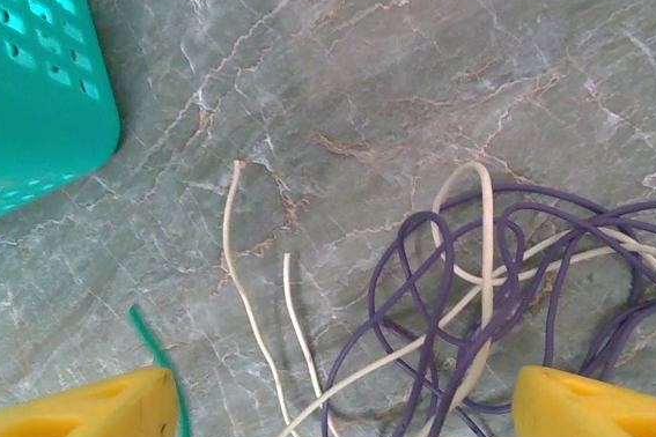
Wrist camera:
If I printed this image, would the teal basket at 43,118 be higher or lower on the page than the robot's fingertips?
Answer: higher
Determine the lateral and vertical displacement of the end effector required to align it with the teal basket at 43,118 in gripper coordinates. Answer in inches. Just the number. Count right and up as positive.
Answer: -3.3, 1.7
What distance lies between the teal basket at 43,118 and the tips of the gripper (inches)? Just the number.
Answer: 4.4
